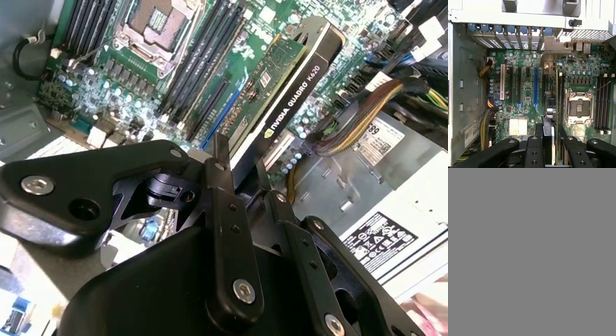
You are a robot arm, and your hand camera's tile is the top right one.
Input: Range to the gpu near x=549, y=101? Round it. Use a full sentence.
Output: The distance from the camera to the gpu near x=549, y=101 is 16 cm.
Input: Is it more than 28 cm from the camera to the CPU socket near x=579, y=106? Yes or no?
Output: Yes.
Input: Out of point x=613, y=157 and point x=569, y=116, which is closer in? Use a full sentence.
Output: Depth-wise, of point x=613, y=157 and point x=569, y=116, the nearer is point x=613, y=157.
Input: How far from the camera would you say point x=524, y=83 is? Round it. Use a full sentence.
Output: The z-distance from the camera to point x=524, y=83 is 35 cm.
Input: In this picture, how far from the camera is point x=517, y=24? Round it. Use a full sentence.
Output: The z-distance from the camera to point x=517, y=24 is 20 cm.
